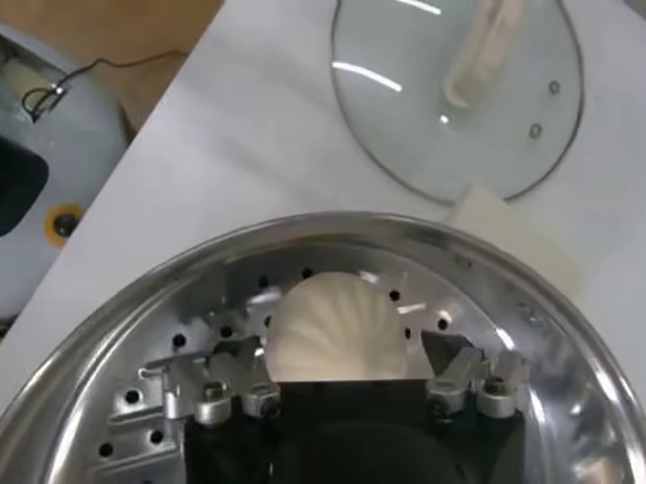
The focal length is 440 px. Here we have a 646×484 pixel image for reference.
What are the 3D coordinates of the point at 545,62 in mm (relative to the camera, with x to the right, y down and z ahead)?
(240, -193, 463)

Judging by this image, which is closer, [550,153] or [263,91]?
[263,91]

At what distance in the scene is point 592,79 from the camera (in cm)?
47.6

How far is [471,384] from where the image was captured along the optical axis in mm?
152

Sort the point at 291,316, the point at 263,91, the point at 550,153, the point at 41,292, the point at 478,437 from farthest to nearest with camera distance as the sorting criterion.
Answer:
1. the point at 550,153
2. the point at 263,91
3. the point at 41,292
4. the point at 291,316
5. the point at 478,437

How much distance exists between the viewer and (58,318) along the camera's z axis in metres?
0.35

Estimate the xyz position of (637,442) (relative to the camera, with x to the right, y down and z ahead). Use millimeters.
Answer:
(139, 88, 185)

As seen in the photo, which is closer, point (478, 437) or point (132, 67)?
point (478, 437)

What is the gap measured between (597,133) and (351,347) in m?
0.41

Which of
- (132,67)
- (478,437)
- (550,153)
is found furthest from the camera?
(132,67)

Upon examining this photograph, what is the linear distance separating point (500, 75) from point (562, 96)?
0.250 ft

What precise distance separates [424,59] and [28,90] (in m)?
0.87

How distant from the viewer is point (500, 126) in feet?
1.46

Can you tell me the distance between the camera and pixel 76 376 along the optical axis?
8.71 inches

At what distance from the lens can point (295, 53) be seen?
1.344 feet

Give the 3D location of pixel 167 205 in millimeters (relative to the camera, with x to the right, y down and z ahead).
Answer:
(-134, -31, 376)

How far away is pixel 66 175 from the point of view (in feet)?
2.78

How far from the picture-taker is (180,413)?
0.15 metres

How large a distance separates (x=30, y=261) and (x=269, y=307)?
0.75 meters

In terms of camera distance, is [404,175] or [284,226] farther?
[404,175]

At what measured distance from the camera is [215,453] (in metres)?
0.13

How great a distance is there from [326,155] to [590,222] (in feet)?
0.96

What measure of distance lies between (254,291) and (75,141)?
0.79 m
